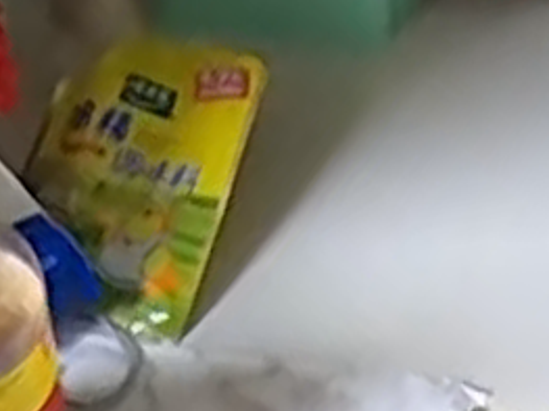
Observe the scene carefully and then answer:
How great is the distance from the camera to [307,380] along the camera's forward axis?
2.603ft

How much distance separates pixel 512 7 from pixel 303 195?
0.606 ft

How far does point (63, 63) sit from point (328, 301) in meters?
0.225

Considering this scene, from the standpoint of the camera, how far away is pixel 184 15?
97.0cm

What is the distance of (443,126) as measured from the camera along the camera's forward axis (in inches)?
37.78

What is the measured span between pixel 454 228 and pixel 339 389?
186 millimetres

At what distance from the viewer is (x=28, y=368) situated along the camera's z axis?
0.656 meters

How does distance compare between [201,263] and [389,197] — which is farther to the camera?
[389,197]

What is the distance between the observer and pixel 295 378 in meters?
0.794

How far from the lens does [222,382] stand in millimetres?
796

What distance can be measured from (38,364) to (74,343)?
0.158m

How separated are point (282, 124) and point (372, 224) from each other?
8.6cm

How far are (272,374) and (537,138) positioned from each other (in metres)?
0.266

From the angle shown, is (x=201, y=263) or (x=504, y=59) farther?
(x=504, y=59)

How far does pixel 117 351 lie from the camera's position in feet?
2.663

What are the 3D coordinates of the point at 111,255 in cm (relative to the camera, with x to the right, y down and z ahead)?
(-9.0, 2.8, 82.1)

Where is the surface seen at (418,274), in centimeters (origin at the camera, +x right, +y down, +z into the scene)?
(9.0, 4.3, 94.0)

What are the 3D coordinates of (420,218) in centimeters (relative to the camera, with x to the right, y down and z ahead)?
(9.2, 0.8, 94.9)

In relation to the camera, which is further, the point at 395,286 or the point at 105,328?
the point at 395,286

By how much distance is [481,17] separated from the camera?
982mm

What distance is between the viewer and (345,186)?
957 mm
